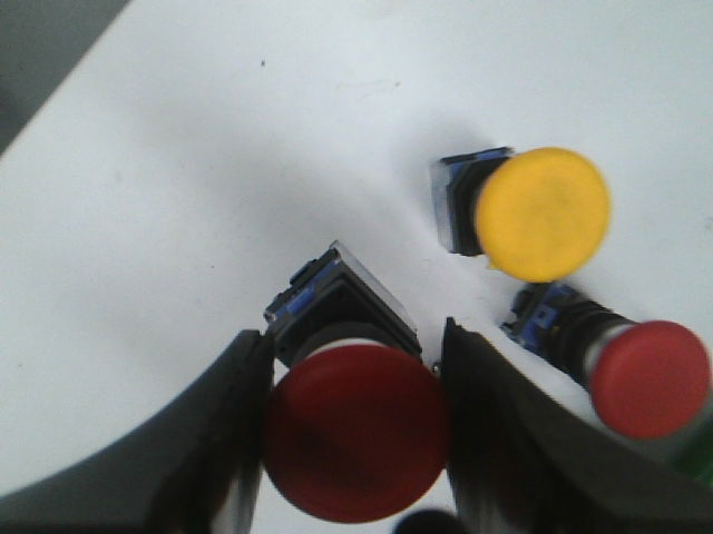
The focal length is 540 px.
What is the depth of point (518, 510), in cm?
8.0
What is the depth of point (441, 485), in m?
0.247
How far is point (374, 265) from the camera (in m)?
0.227
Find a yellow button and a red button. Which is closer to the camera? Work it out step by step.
Yellow button: pixel (540, 219), depth ≈ 15.2 cm
Red button: pixel (358, 433), depth ≈ 10.5 cm
Depths: 10.5 < 15.2
Closer to the camera: red button
